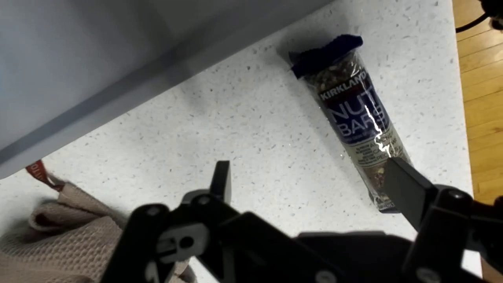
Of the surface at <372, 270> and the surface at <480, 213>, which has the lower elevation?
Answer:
the surface at <480, 213>
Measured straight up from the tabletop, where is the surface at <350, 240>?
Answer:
approx. 130 millimetres
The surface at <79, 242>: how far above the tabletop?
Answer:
approx. 37 millimetres
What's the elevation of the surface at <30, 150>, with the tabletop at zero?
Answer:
approx. 18 millimetres
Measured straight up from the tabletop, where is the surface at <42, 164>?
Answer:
approx. 0 millimetres
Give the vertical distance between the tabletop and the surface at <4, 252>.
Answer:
approx. 42 millimetres
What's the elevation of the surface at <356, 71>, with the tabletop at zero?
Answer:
approx. 17 millimetres
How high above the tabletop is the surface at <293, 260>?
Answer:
approx. 144 millimetres
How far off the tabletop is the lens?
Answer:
approx. 195 millimetres
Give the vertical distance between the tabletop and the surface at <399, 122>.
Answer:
approx. 0 millimetres
